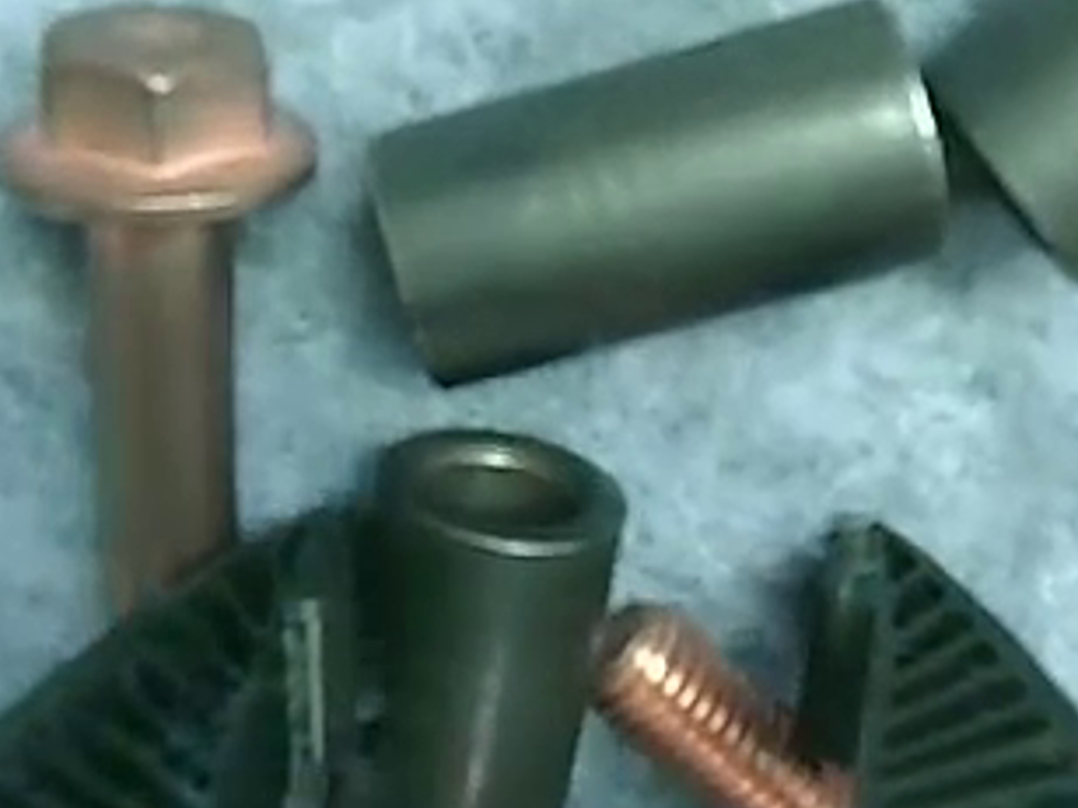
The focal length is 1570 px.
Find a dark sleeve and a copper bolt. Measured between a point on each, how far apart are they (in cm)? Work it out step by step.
Dark sleeve: at (456, 690), depth ≈ 10.4 cm
Copper bolt: at (152, 302), depth ≈ 10.2 cm
Difference in the image plane ≈ 3.2 cm
Depth difference = 10.4 - 10.2 = 0.2 cm
Straight-line distance = sqrt(difference in the image plane^2 + depth difference^2) = sqrt(3.2^2 + 0.2^2) = 3.2 cm
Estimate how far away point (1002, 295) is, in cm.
11.2
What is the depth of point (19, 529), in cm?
12.0
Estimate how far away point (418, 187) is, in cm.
9.7
